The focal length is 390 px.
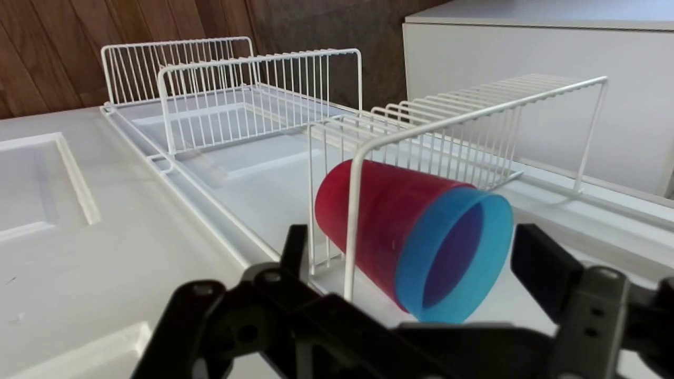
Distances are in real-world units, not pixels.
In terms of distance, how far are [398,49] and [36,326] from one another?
124.7 centimetres

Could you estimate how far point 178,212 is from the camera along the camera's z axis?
0.384m

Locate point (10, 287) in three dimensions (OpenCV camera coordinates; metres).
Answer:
(-0.252, 0.073, 0.296)

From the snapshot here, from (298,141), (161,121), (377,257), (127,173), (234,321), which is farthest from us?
(161,121)

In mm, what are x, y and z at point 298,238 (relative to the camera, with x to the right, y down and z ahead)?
(-15, 17, 141)

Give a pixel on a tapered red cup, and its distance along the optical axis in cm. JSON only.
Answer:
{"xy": [392, 210], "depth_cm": 19.3}

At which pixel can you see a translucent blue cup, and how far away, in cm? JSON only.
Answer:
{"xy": [455, 255], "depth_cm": 22.0}

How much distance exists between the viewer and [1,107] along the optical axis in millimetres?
734

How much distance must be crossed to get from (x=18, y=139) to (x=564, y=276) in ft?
2.581

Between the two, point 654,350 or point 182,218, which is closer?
point 654,350

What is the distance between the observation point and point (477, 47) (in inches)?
42.50

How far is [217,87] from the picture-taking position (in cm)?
91.3

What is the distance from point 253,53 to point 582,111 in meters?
0.833

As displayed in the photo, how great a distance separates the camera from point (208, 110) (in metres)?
0.722

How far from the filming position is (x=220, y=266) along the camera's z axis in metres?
0.303

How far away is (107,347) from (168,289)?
0.054m

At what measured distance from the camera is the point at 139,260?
31.8 centimetres

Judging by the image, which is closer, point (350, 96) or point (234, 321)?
point (234, 321)

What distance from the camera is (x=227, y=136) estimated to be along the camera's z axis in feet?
1.978
